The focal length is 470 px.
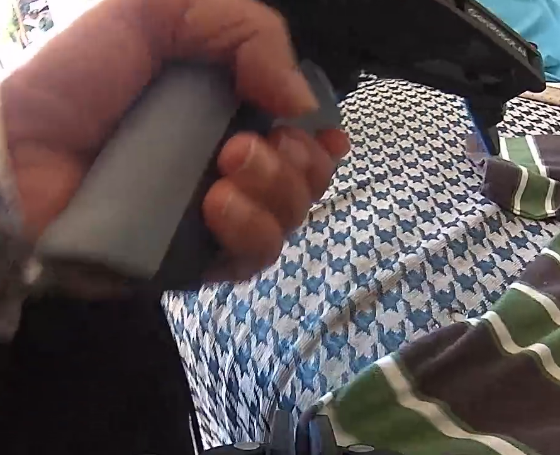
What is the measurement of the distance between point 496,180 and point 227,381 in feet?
0.791

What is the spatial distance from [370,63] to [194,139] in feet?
0.340

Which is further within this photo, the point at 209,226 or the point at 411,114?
the point at 411,114

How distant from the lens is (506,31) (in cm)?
16.7

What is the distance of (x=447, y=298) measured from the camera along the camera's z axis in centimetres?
25.6

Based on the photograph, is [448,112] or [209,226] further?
[448,112]

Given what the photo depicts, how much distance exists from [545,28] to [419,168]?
342 millimetres

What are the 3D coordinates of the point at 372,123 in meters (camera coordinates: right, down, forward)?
(0.104, -0.122, 0.527)

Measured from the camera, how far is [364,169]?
0.424 meters

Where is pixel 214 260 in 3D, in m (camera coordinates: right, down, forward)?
(-0.020, 0.010, 0.140)

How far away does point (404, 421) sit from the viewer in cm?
17.9

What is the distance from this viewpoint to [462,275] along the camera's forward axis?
272mm

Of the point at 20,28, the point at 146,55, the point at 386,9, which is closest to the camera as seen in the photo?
the point at 146,55

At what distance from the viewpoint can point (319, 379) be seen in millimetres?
232

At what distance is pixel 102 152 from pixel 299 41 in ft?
0.282

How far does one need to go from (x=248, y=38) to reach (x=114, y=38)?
3.7 cm

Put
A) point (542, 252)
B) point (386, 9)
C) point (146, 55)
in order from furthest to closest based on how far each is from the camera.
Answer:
1. point (542, 252)
2. point (386, 9)
3. point (146, 55)

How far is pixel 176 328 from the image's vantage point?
12.96 inches

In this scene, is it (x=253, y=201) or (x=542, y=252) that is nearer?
(x=253, y=201)

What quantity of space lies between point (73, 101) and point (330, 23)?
97mm

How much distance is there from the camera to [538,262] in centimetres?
25.9

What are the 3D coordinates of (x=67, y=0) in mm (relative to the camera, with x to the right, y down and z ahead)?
(-625, -706, 1189)

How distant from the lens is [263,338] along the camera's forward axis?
0.885ft
